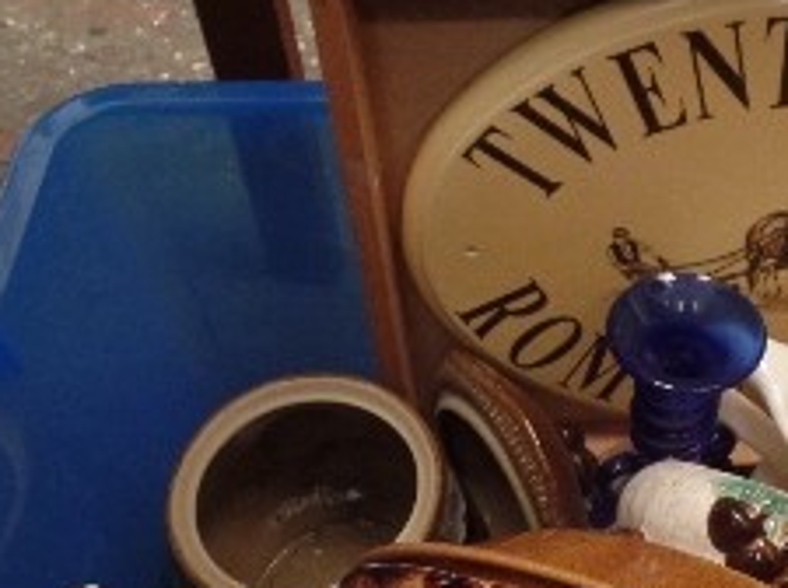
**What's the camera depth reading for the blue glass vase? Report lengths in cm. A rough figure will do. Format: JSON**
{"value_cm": 83}

